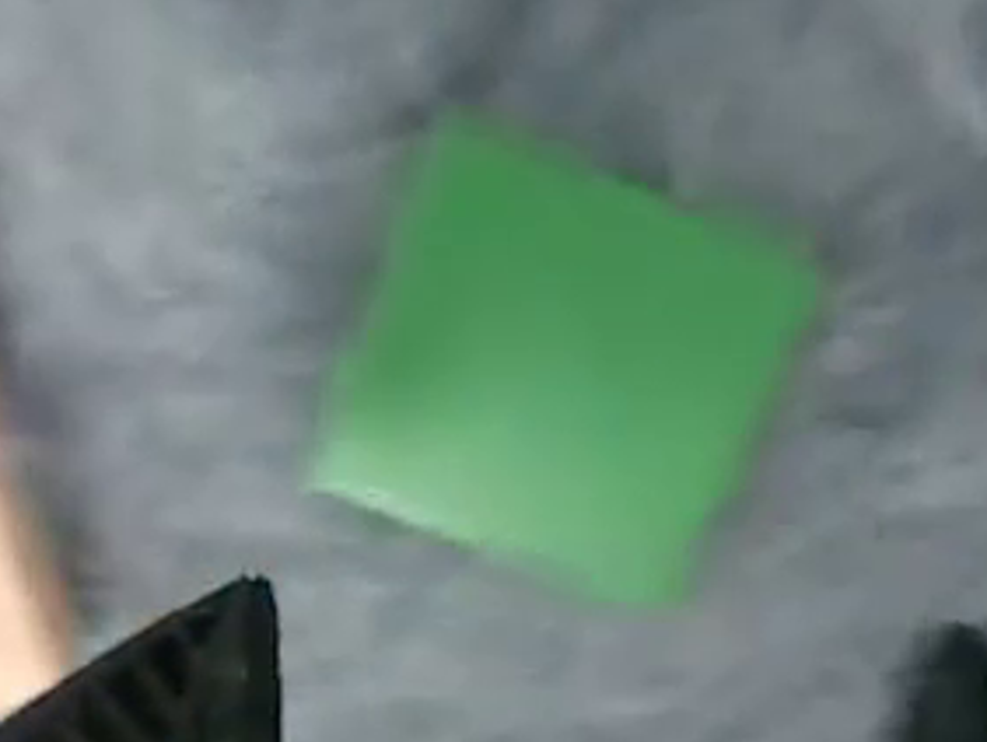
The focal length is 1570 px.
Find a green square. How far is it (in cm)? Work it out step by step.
Position in the image: (572, 348)
Edge pixels: (372, 295), (755, 440)
Size in the image = sqrt((755 - 372)**2 + (440 - 295)**2) = 410 px
Physical size ~ 3.6 cm
Depth = focal length * physical size / size in the image = 1570 * 3.6 / 410 = 13.8 cm
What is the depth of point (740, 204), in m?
0.14
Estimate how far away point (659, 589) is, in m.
0.14
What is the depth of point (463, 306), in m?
0.14
